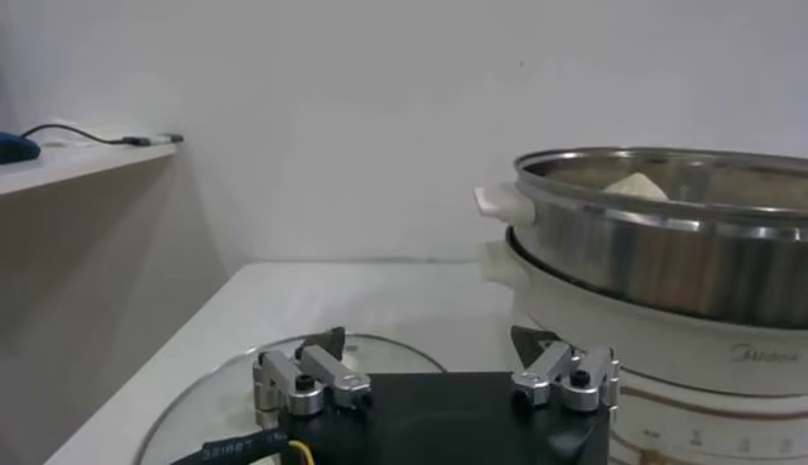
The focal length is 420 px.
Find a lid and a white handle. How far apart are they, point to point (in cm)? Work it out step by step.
Lid: at (208, 413), depth ≈ 38.7 cm
White handle: at (503, 204), depth ≈ 35.2 cm
Offset across the image ≈ 33.0 cm
Depth offset = 38.7 - 35.2 = 3.5 cm
Total distance = √(offset across the image² + depth offset²) = √(33.0² + 3.5²) = 33.2 cm
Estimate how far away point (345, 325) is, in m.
0.53
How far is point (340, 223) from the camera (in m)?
0.70
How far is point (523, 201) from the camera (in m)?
0.35
